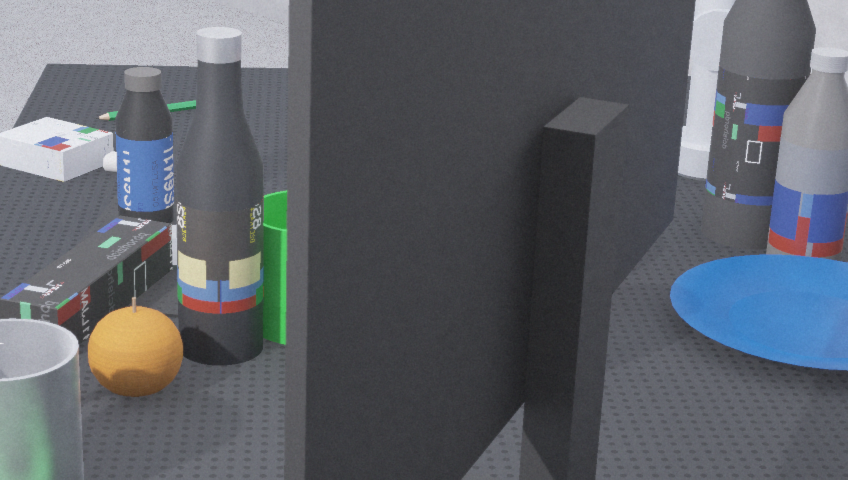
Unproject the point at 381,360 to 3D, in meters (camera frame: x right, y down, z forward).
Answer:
(-0.016, 0.046, 0.614)

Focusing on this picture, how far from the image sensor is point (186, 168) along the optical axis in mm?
1092

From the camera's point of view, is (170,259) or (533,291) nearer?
(533,291)

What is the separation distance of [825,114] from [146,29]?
4.124 metres

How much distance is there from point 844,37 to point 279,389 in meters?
3.181

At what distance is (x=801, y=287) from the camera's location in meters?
1.295

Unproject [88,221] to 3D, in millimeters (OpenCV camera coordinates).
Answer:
(-286, -16, 1383)

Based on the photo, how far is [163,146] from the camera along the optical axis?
134.9 centimetres

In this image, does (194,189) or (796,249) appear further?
(796,249)

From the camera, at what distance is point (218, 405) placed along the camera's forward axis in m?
1.080

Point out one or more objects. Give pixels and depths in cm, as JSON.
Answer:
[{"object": "bottle", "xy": [144, 149], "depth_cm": 134.1}]

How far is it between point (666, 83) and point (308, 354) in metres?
0.479

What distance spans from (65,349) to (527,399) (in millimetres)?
306

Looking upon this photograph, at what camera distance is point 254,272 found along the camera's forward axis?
1.125 meters

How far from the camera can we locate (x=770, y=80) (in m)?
1.330

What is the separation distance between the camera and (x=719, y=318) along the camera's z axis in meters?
1.227

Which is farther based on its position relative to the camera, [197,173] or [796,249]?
[796,249]

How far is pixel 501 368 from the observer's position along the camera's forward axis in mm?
761
